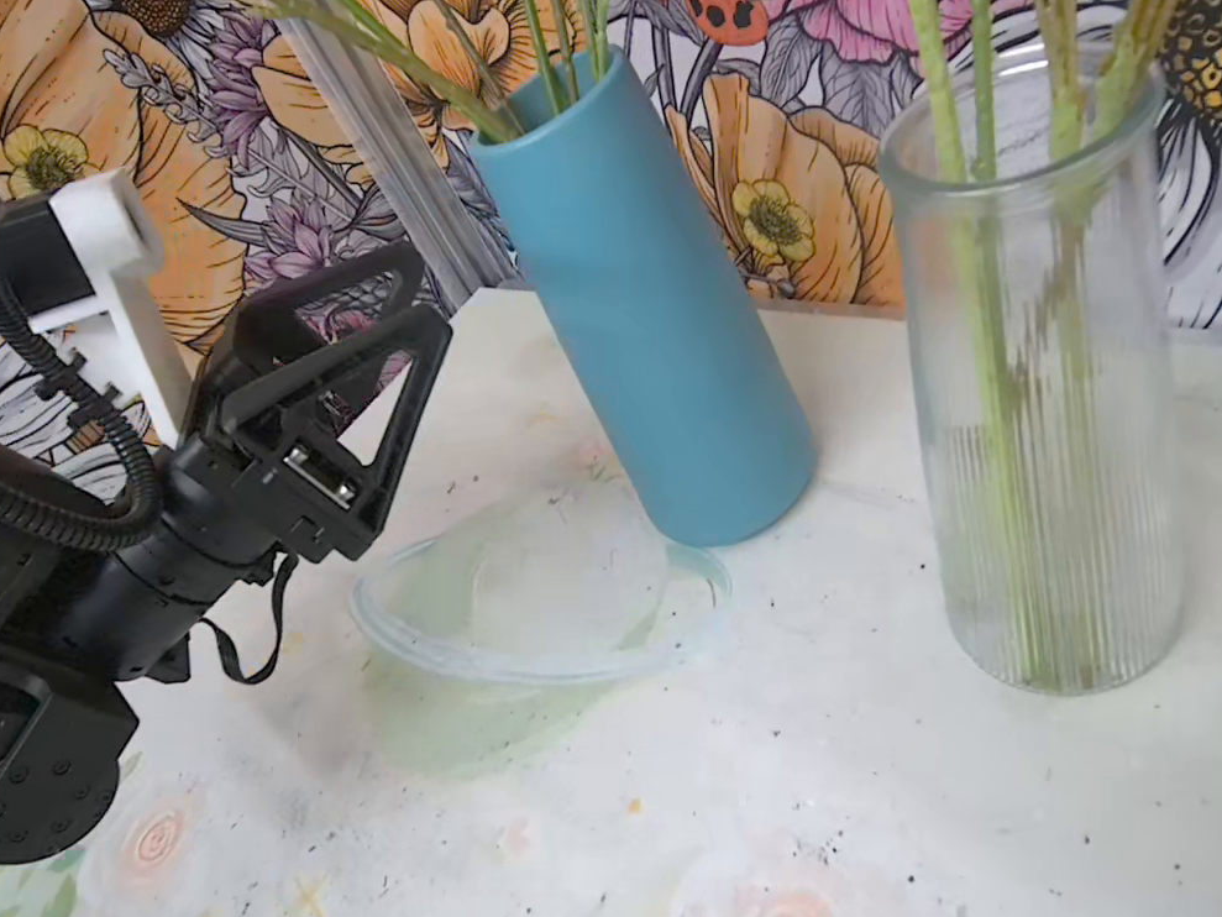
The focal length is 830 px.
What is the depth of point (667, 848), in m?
0.35
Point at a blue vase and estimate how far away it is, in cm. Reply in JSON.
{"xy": [613, 229], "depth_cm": 33.6}
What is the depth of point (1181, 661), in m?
0.31
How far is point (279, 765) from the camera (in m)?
0.48
